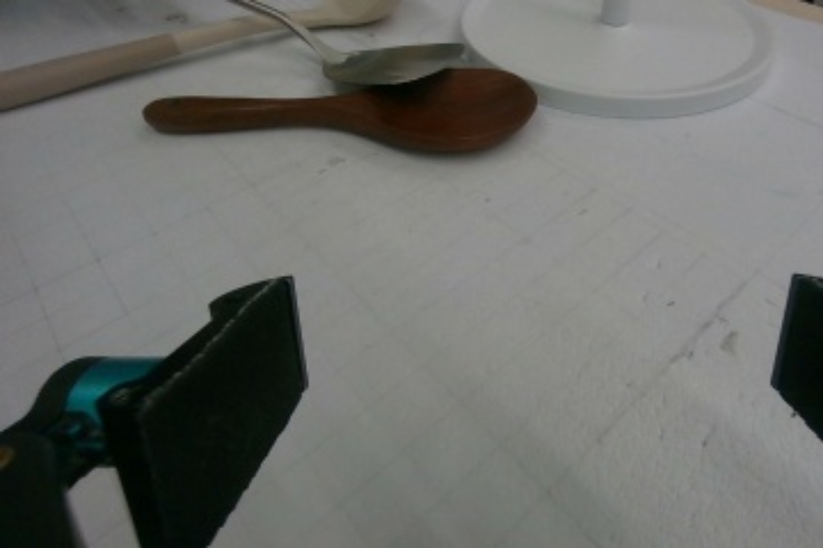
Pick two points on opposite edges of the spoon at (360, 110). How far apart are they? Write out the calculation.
True span ≈ 20.8 cm
Edges: (145, 110), (533, 110)
Span in the image = 533 - 145 = 388 px
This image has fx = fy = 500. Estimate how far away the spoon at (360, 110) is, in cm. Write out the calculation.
Depth = focal length * true span / span in the image = 500 * 20.8 / 388 = 26.8 cm
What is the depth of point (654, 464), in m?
0.154
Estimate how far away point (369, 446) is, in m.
0.158
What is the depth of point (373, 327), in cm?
18.8
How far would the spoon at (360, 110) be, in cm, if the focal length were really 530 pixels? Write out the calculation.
Depth = focal length * true span / span in the image = 530 * 20.8 / 388 = 28.4 cm
